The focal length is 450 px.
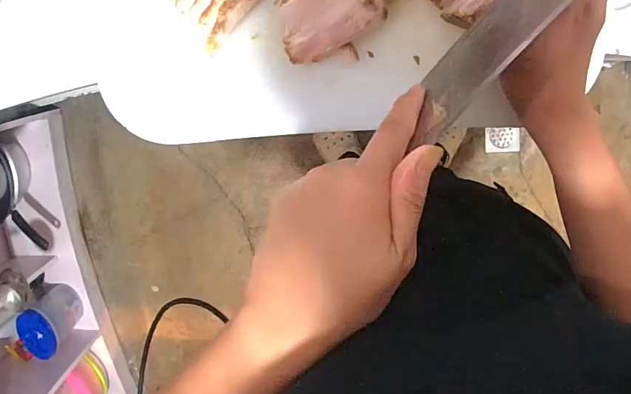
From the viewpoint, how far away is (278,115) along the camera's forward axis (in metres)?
0.300

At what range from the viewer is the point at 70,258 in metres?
1.417

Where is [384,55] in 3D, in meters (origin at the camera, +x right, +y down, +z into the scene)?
(0.042, -0.094, 0.286)

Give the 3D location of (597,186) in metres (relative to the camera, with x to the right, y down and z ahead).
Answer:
(0.174, -0.009, 0.241)

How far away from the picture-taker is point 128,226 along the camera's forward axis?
56.92 inches

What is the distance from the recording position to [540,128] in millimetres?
247

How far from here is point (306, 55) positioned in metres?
0.279

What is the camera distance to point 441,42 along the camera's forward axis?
0.918 ft

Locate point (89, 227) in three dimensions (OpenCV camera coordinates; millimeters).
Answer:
(-824, 89, 1472)

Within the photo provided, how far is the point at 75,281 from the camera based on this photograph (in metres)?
1.441

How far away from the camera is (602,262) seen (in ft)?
0.790

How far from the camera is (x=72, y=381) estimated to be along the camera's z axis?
4.463ft
